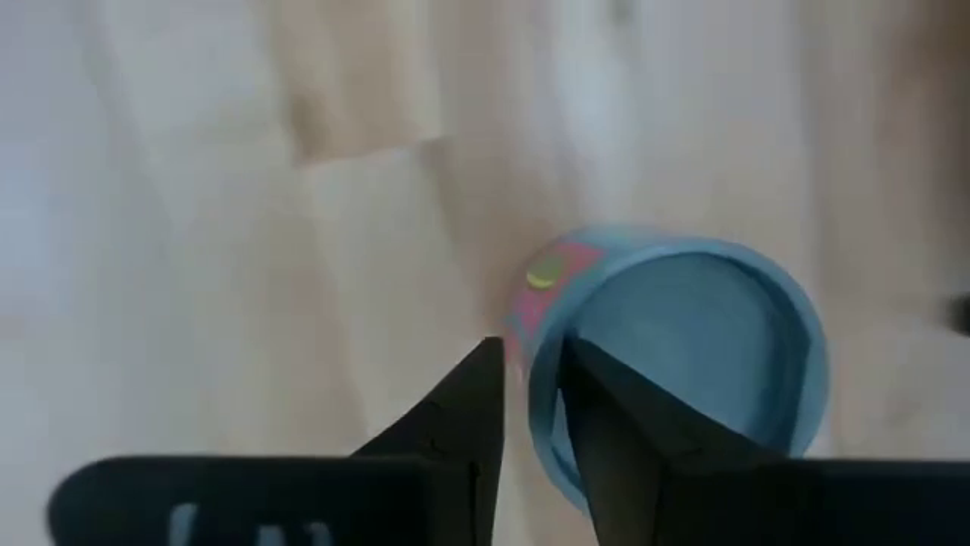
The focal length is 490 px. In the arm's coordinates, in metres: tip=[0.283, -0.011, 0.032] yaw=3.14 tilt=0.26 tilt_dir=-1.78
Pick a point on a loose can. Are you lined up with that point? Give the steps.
Loose can: at (678, 369)
Going straight down, the gripper lands at: (539, 361)
Gap right in the image ≈ 0.037 m
Gap up in the image ≈ -0.006 m
Image right, in the arm's axes = (cos(yaw), sin(yaw)) = (cos(3.14), sin(3.14)) = (-1.000, 0.002)
Image up, in the arm's axes = (-sin(yaw), cos(yaw)) = (-0.002, -1.000)
Move = gap right * image right + gap up * image up = 0.037 * (-1.000, 0.002) + (-0.006) * (-0.002, -1.000) = (-0.037, 0.006) m
Goal = tip + move = (0.283, -0.011) + (-0.037, 0.006) = (0.246, -0.005) m
Distance to move = sqrt((-0.037)^2 + 0.006^2) = 0.037 m
Lined up (within 0.02 m)? 0.037 >= 0.02, so no
